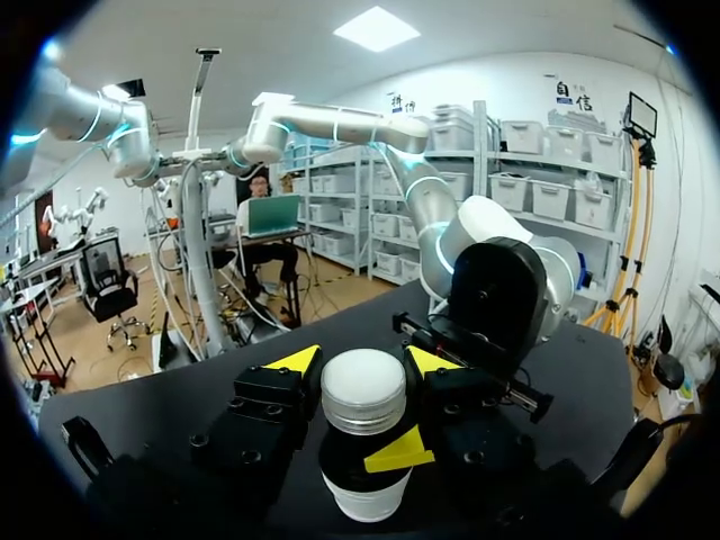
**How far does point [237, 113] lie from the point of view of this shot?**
about 3326 millimeters

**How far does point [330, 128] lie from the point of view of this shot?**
about 549 millimeters

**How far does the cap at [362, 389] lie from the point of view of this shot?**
about 91 millimeters

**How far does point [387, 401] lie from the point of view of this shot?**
about 86 millimeters

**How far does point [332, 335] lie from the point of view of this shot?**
about 460 millimeters

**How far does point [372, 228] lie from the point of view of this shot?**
about 2411 millimeters

